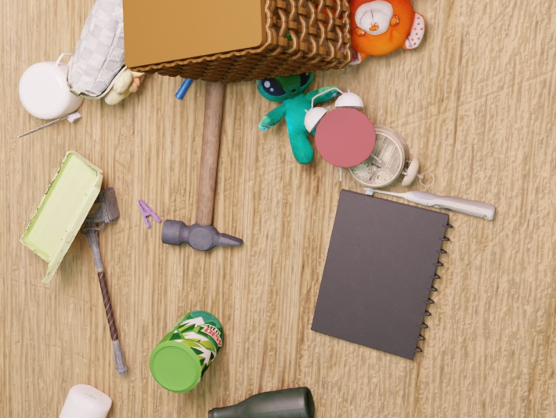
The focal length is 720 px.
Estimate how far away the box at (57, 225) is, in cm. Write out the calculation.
Endpoints: (101, 170), (42, 280)
True size ≈ 20.1 cm
Size in pixels = √((101 − 42)² + (280 − 170)²) = 125 px
Distance from the camera = focal length × true size ÷ size in pixels = 720 × 20.1 ÷ 125 = 115.8 cm
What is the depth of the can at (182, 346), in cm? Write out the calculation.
Endpoints: (210, 313), (161, 387)
True size ≈ 13.9 cm
Size in pixels = √((210 − 161)² + (387 − 313)²) = 89 px
Distance from the camera = focal length × true size ÷ size in pixels = 720 × 13.9 ÷ 89 = 112.4 cm
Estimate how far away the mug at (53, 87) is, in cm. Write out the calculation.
Endpoints: (40, 62), (56, 119)
True size ≈ 9.7 cm
Size in pixels = √((56 − 40)² + (119 − 62)²) = 59 px
Distance from the camera = focal length × true size ÷ size in pixels = 720 × 9.7 ÷ 59 = 118.4 cm
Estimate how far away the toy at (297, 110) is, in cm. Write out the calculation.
Endpoints: (302, 72), (302, 164)
True size ≈ 13.6 cm
Size in pixels = 164 − 72 = 92 px
Distance from the camera = focal length × true size ÷ size in pixels = 720 × 13.6 ÷ 92 = 106.4 cm
